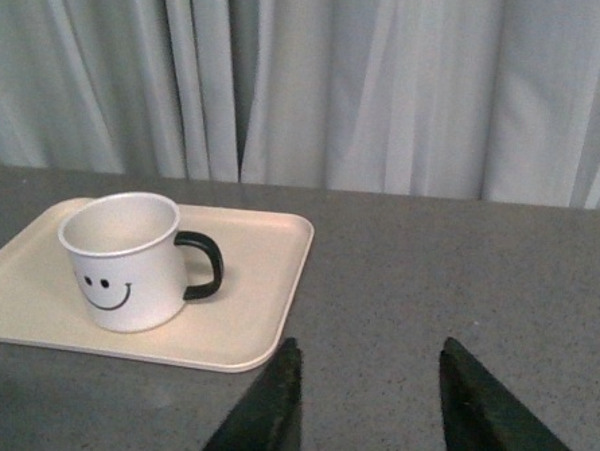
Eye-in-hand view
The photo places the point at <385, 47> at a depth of 52.9 cm.
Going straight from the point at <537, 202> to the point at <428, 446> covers 35.7 cm.
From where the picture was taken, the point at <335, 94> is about 58.1 cm away.
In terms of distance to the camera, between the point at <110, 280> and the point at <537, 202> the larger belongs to the point at <537, 202>.
